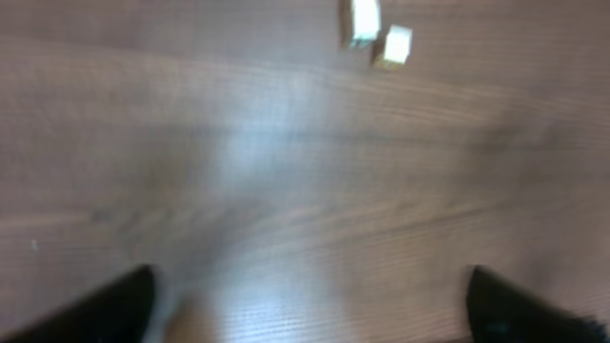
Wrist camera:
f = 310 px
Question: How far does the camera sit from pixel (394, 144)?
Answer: 39.6 cm.

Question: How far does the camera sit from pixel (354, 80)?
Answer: 37.5 cm.

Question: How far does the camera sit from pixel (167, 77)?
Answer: 31.7 cm.

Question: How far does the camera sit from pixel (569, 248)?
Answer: 50.0 cm.

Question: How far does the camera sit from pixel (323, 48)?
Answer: 36.1 cm.

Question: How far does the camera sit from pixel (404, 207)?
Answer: 40.6 cm.

